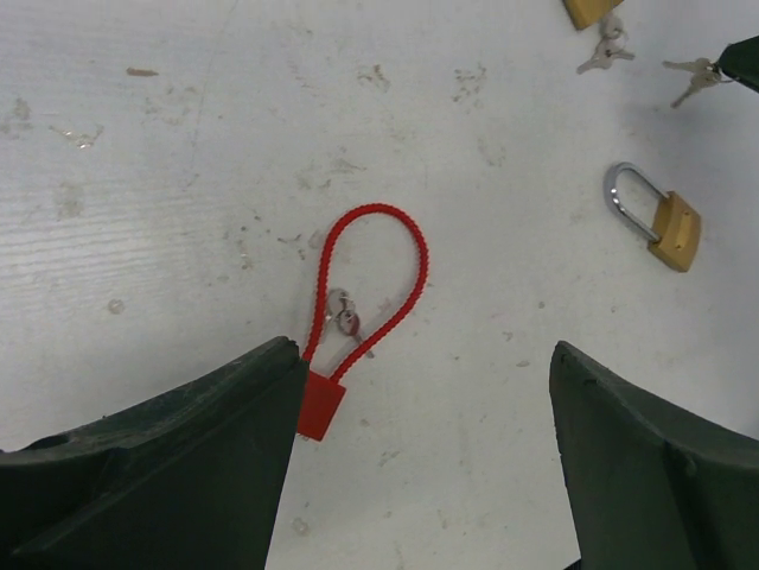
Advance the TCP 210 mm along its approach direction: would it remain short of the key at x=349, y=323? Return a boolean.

false

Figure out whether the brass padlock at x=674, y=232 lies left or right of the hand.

right

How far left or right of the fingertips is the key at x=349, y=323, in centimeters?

left: 4.6 cm

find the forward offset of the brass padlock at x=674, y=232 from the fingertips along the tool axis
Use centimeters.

about 23.3 cm

